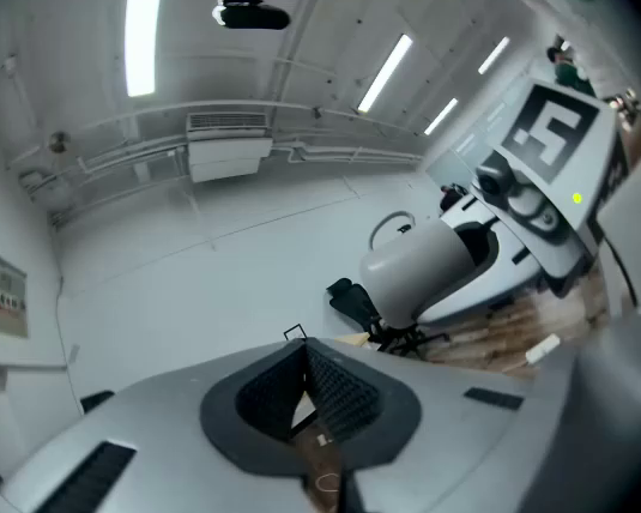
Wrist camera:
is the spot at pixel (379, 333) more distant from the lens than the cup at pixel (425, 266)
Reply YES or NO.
YES.
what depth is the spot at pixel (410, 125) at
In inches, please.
130.5 in.
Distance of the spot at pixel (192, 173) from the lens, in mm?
1440 mm.
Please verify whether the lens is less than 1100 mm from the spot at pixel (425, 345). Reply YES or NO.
NO.
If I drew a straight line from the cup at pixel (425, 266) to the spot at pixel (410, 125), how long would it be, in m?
4.695 m.
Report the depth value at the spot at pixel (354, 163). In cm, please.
334.9 cm.
